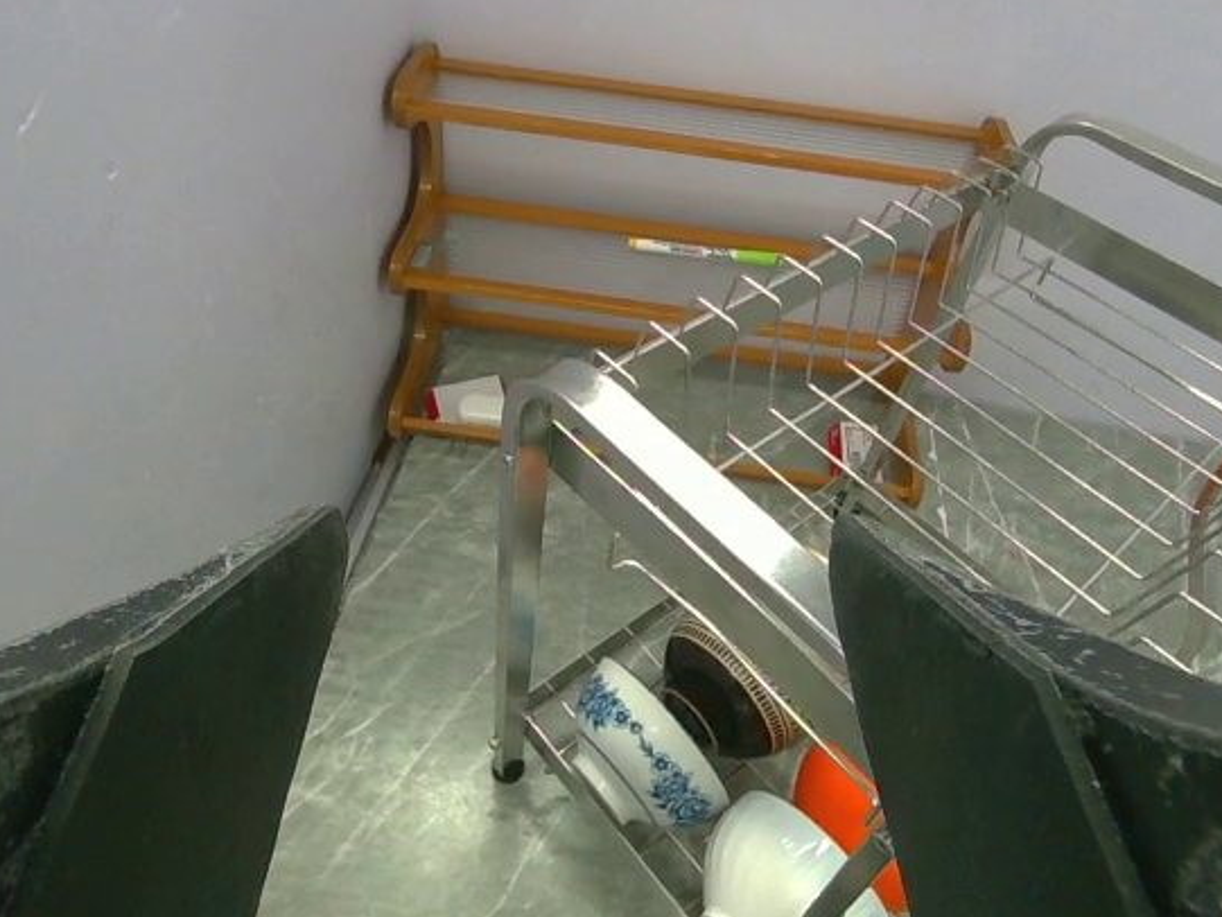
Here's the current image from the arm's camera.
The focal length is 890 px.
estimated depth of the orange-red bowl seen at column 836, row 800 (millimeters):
521
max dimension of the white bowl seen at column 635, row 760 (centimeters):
9.9
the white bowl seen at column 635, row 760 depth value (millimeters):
507
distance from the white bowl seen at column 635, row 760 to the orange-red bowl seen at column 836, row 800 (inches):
4.9
